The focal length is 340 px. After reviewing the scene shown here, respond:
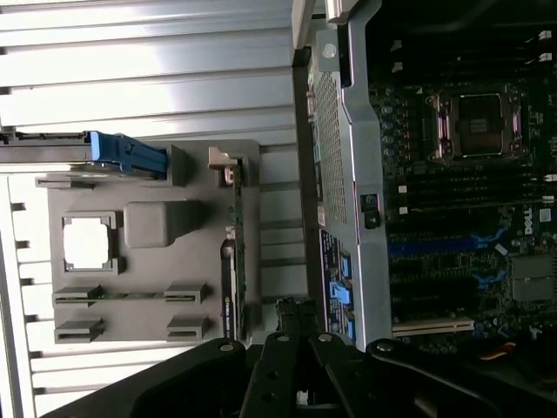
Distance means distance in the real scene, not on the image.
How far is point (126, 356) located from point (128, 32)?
342mm

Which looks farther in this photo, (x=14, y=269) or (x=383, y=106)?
(x=14, y=269)

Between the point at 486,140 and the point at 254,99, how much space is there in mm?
235

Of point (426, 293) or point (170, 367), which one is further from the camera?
point (426, 293)

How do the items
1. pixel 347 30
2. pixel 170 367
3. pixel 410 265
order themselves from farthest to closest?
1. pixel 410 265
2. pixel 347 30
3. pixel 170 367

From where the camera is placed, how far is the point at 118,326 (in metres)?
0.36

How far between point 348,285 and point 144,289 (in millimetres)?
232

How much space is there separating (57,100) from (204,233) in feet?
0.68

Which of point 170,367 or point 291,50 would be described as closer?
point 170,367

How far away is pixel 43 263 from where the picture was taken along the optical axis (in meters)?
0.36

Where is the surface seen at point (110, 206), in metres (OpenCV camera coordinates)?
(-0.173, -0.007, 0.352)

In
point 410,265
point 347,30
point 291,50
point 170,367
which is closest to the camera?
point 170,367

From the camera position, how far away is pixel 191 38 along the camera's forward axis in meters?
0.35

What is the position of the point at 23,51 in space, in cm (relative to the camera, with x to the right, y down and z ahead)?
(-26.4, -16.7, 35.1)

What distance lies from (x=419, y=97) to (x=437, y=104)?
0.02 meters

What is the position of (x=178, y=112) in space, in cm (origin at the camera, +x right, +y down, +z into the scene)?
(-10.2, -10.4, 35.4)

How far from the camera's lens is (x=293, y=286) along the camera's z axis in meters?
0.36

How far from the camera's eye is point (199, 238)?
13.97 inches

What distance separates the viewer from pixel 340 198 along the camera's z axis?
0.23 meters

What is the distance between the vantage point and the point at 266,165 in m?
0.36

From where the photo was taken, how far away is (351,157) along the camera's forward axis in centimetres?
19.3

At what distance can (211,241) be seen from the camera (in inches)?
13.98

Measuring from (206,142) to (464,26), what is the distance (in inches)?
10.78
